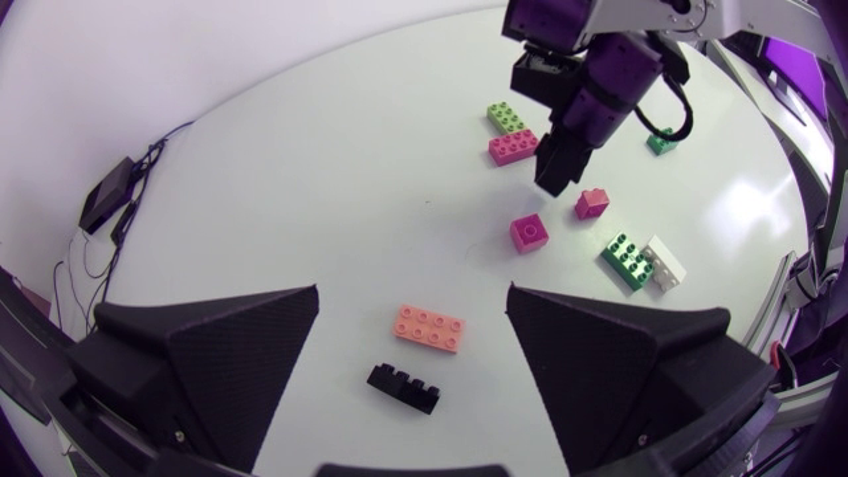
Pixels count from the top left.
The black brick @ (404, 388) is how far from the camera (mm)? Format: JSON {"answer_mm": 228}
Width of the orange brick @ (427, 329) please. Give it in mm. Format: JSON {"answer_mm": 31}
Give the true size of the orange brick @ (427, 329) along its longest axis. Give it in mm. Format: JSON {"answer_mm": 63}
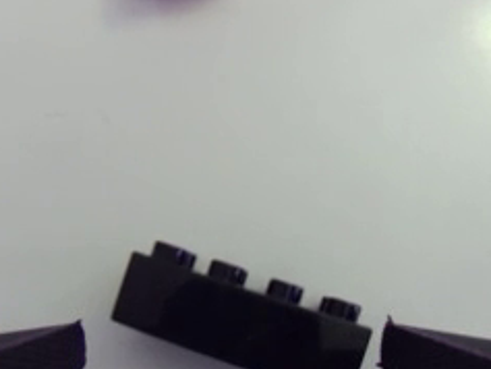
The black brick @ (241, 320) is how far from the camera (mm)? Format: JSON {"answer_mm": 111}
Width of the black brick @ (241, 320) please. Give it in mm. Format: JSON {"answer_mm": 19}
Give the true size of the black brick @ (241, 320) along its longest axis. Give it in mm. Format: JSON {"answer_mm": 63}
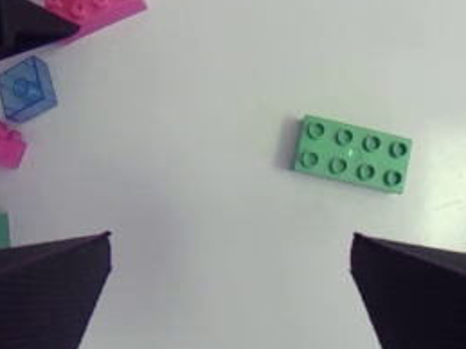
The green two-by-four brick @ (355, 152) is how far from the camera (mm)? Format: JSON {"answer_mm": 215}
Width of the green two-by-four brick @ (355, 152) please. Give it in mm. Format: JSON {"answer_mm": 31}
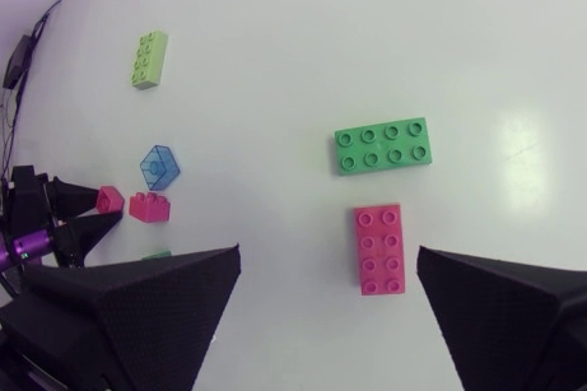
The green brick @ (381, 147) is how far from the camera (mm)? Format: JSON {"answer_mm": 191}
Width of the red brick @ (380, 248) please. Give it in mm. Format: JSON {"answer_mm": 31}
